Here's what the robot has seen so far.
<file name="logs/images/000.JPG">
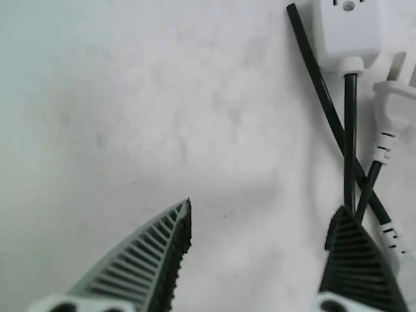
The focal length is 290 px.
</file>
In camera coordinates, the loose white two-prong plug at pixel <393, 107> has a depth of 5.1 inches.
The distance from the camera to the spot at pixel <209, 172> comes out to 5.9 inches.
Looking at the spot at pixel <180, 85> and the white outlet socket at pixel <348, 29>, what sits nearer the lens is the white outlet socket at pixel <348, 29>.
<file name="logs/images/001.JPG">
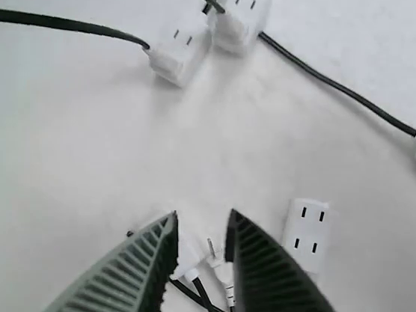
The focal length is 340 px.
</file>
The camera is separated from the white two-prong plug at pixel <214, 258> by 9.5 inches.
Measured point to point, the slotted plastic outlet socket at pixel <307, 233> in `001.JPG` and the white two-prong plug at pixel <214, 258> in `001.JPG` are 2.6 inches apart.
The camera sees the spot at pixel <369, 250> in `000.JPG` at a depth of 3.6 inches.
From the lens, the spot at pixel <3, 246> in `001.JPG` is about 10.5 inches away.
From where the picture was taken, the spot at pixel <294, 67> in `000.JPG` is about 5.8 inches away.
